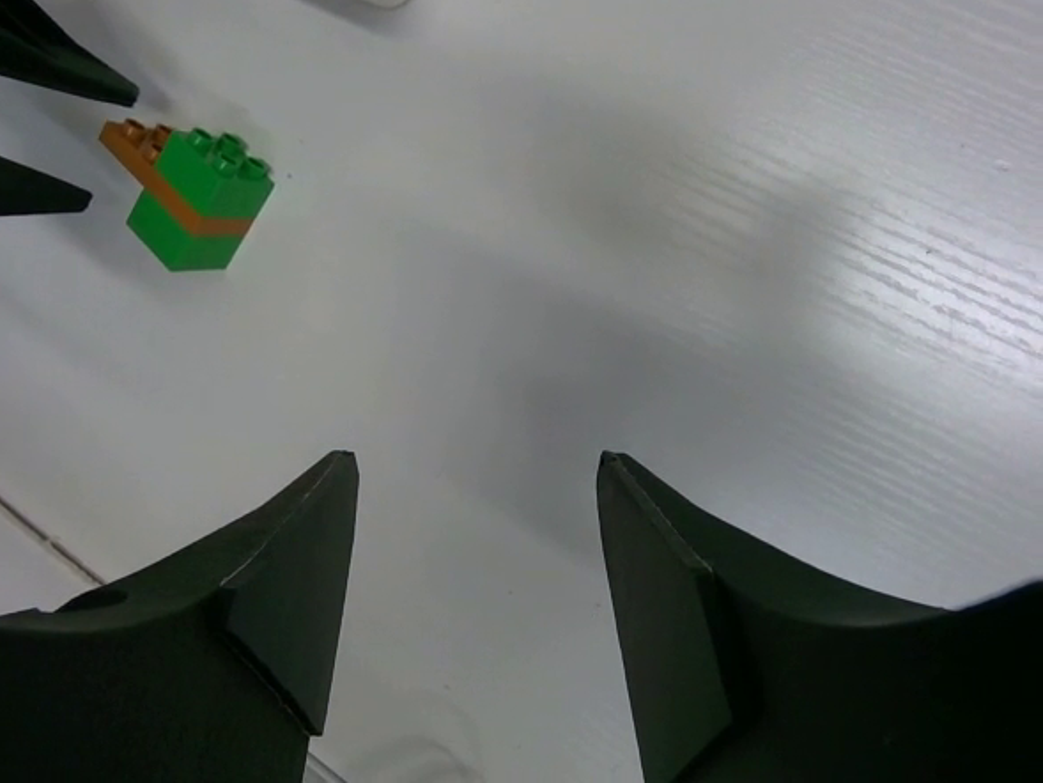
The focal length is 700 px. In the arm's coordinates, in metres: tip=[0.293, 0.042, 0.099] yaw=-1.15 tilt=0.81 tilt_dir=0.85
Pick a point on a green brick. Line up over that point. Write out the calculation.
Green brick: at (176, 247)
Going straight down, the gripper lands at: (603, 385)
Gap right in the picture ~ -0.168 m
Gap up in the picture ~ 0.052 m
Picture right, in the arm's axes = (cos(yaw), sin(yaw)) = (cos(-1.15), sin(-1.15)) = (0.408, -0.913)
Picture up, in the arm's axes = (-sin(yaw), cos(yaw)) = (0.913, 0.408)
Move = gap right * picture right + gap up * picture up = -0.168 * (0.408, -0.913) + 0.052 * (0.913, 0.408) = (-0.021, 0.175) m
Goal = tip + move = (0.293, 0.042) + (-0.021, 0.175) = (0.272, 0.217) m
Length of the move = sqrt((-0.021)**2 + 0.175**2) = 0.176 m
Lined up already (within 0.02 m)? 0.176 >= 0.02, so no
